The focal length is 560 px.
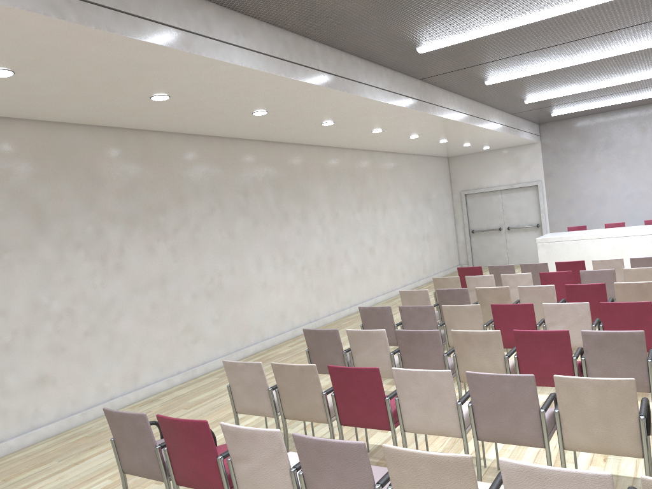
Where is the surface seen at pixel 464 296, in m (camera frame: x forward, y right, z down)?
(7.58, 1.86, 0.69)

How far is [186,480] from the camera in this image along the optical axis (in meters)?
3.65

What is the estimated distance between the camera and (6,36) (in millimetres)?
3848

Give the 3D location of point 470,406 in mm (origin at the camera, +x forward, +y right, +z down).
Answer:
(3829, 982, 1095)

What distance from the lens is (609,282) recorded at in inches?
305

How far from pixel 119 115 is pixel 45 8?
306 centimetres

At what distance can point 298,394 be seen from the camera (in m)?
4.59

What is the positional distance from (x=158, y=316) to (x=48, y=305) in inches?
61.6

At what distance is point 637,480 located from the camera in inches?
151

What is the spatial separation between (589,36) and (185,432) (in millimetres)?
7044

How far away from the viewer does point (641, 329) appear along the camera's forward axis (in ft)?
17.8

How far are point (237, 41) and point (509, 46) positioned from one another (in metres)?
4.03

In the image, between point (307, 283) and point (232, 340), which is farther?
point (307, 283)

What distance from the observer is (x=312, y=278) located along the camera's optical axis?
35.4 feet

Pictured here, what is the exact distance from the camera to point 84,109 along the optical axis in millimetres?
6123

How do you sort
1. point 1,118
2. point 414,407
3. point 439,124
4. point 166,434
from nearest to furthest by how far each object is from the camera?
point 166,434, point 414,407, point 1,118, point 439,124

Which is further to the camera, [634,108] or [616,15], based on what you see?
[634,108]

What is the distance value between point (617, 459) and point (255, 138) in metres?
7.07

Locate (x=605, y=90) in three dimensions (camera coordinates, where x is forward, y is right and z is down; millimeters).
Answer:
(11662, 5767, -3200)

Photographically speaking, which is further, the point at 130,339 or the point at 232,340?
the point at 232,340

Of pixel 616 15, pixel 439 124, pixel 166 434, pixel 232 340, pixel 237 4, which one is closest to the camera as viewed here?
pixel 166 434

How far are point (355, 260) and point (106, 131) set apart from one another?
6374 millimetres

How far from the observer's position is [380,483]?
2856 millimetres
